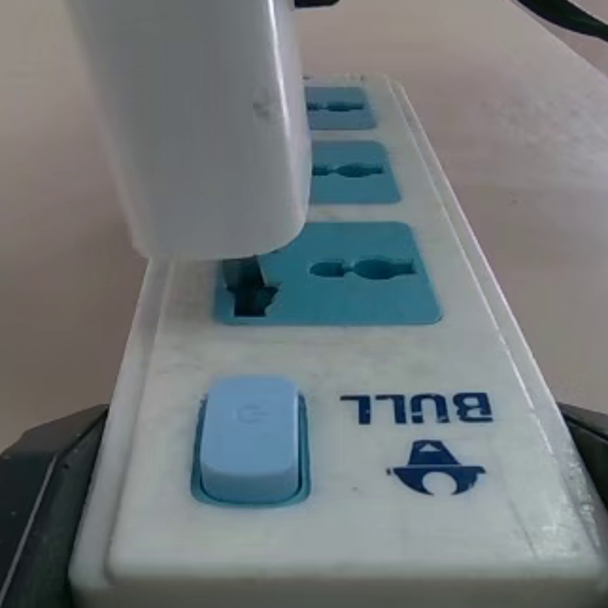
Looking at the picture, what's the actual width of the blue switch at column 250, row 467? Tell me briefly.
Side to side, the width of the blue switch at column 250, row 467 is about 11mm.
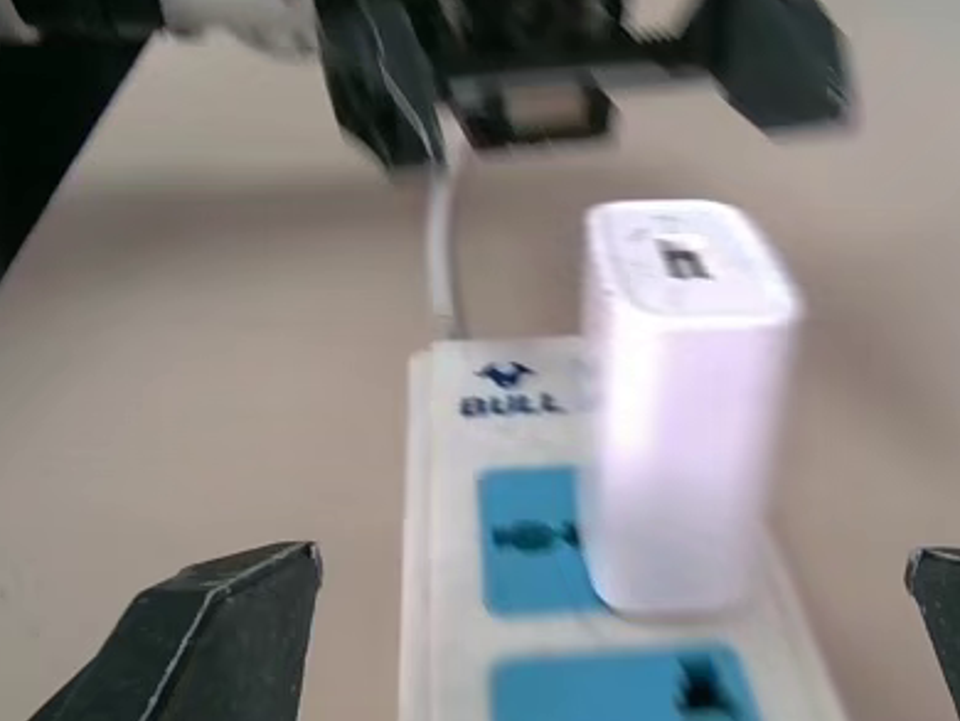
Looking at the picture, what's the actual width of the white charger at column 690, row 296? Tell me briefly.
Side to side, the width of the white charger at column 690, row 296 is about 26mm.
